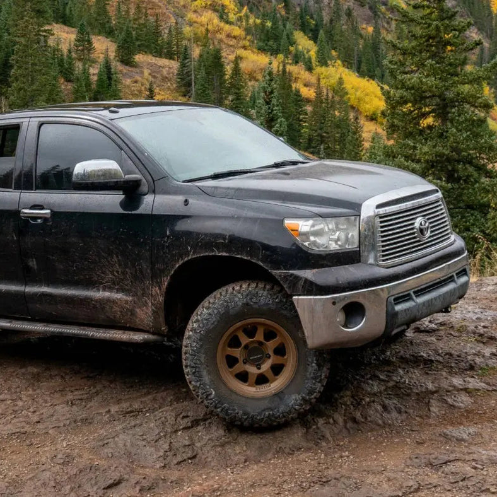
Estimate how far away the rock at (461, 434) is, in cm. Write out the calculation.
Edges: (441, 433), (476, 434)
True span ≈ 20.4 cm
Span in pixels = sqrt((476 - 441)^2 + (434 - 433)^2) = 35 px
Focal length ≈ 810 px
Distance from the camera = focal length * true span / span in pixels = 810 * 20.4 / 35 = 472.1 cm
